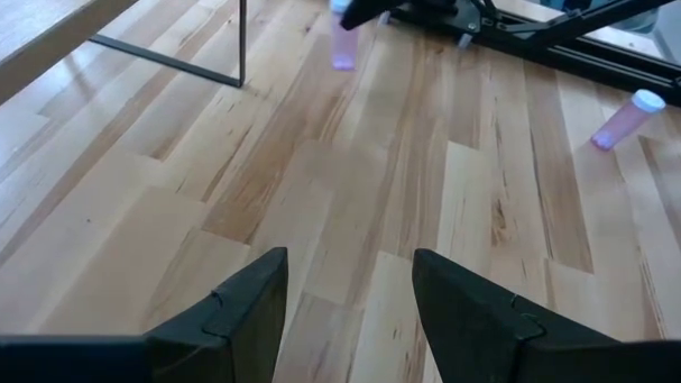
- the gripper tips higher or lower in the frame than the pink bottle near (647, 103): lower
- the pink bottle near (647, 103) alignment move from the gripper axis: right: 30 centimeters and up: 3 centimeters
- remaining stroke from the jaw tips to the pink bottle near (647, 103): 26 centimeters
